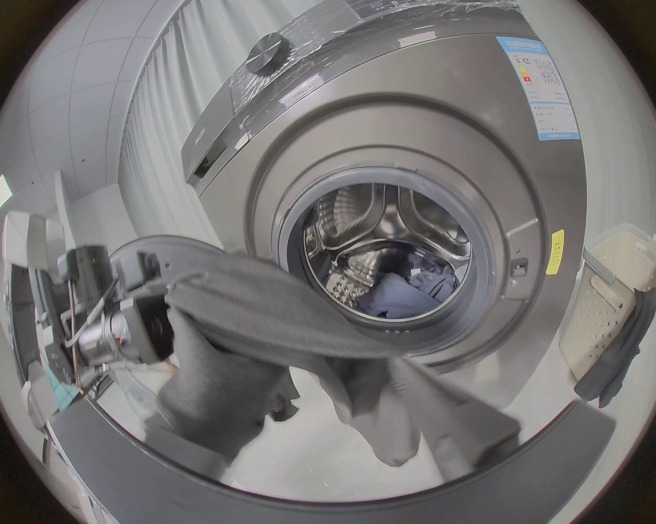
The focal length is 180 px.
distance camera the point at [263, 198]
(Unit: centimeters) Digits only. 25.2
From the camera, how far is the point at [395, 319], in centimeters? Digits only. 36.1
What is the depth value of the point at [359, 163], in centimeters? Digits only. 17.4
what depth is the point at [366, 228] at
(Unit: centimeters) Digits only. 51.0
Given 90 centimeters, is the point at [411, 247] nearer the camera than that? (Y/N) Y
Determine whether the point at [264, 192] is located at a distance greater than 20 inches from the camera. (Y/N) N
